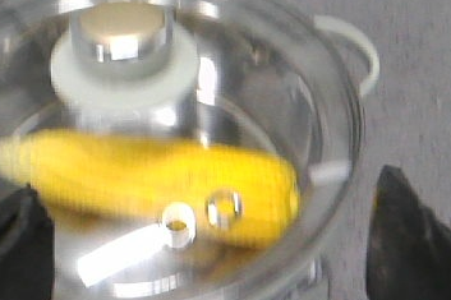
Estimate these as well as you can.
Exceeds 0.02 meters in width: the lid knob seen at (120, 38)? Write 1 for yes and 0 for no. 1
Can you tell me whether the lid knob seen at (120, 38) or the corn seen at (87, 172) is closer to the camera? The closer one is the lid knob.
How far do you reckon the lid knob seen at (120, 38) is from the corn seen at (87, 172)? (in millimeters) Close to 108 millimeters.
